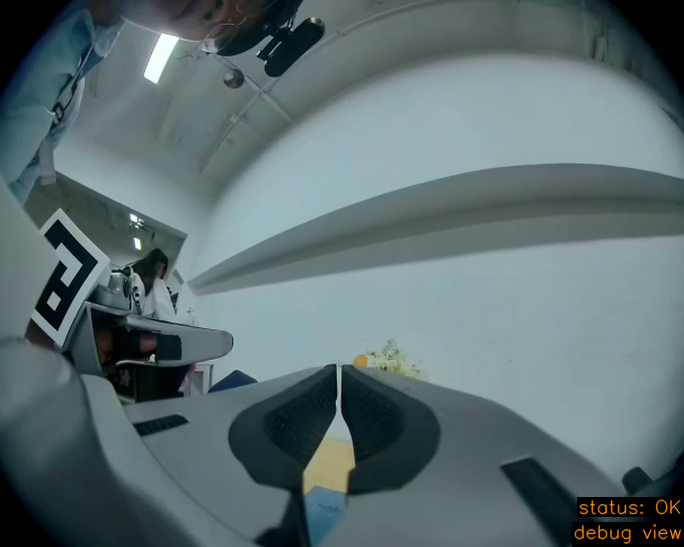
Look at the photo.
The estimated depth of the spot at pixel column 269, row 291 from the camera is 97 centimeters.
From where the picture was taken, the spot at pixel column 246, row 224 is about 106 centimeters away.
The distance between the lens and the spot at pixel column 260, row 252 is 97 centimeters.
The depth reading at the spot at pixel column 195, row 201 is 197 centimeters.
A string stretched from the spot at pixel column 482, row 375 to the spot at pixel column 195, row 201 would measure 335 centimeters.
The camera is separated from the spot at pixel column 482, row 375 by 36 centimeters.
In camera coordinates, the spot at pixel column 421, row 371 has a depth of 46 centimeters.
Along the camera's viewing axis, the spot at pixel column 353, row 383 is 9 centimeters out.
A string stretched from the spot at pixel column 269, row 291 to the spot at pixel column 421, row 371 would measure 88 centimeters.
